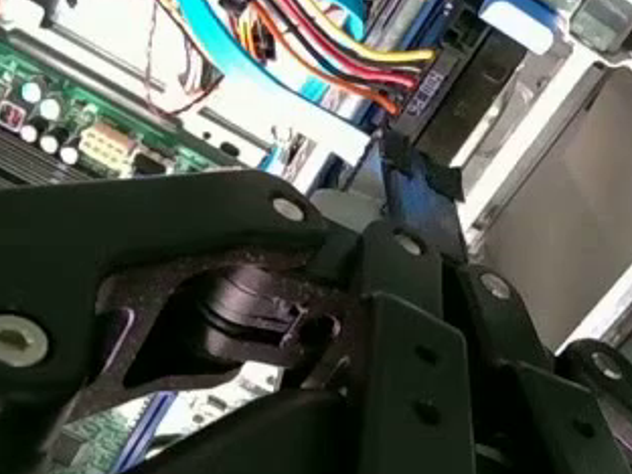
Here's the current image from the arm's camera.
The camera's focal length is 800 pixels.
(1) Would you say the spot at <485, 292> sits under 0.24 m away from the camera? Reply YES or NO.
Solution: YES
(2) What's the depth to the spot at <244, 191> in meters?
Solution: 0.11 m
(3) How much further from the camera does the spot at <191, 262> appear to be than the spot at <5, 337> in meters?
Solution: 0.03 m
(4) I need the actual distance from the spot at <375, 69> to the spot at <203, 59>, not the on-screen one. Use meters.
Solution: 0.15 m
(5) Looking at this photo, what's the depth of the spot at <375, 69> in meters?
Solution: 0.19 m
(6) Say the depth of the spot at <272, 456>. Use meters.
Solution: 0.08 m
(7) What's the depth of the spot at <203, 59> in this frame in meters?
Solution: 0.32 m
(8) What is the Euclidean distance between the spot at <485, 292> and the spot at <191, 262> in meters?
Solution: 0.05 m
